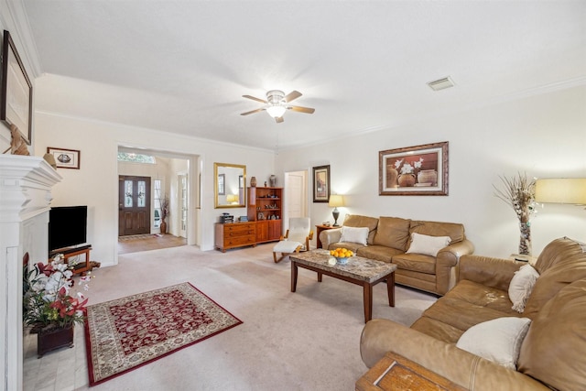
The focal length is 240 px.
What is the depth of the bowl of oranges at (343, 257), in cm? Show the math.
Opposite edges: (330, 254), (354, 254)
Physical span ≈ 29.5 cm
Span in the image = 354 - 330 = 24 px
Depth = focal length * physical span / span in the image = 240 * 29.5 / 24 = 295.0 cm
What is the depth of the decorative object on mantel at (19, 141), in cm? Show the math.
Opposite edges: (12, 123), (15, 155)
Physical span ≈ 20.6 cm
Span in the image = sqrt((15 - 12)^2 + (155 - 123)^2) = 32 px
Depth = focal length * physical span / span in the image = 240 * 20.6 / 32 = 154.5 cm
